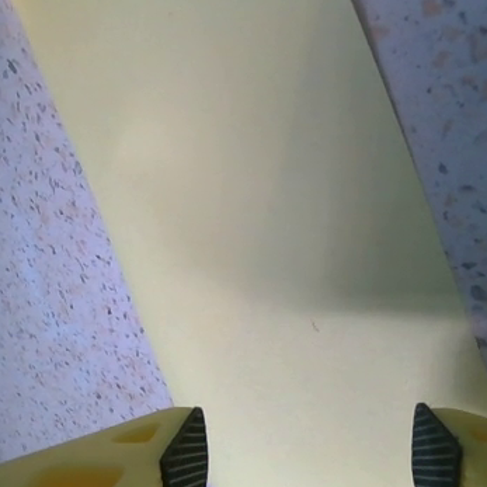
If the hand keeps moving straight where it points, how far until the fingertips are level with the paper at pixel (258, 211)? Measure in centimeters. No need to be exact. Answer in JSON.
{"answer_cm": 4}
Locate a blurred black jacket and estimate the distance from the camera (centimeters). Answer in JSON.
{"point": null, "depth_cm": null}
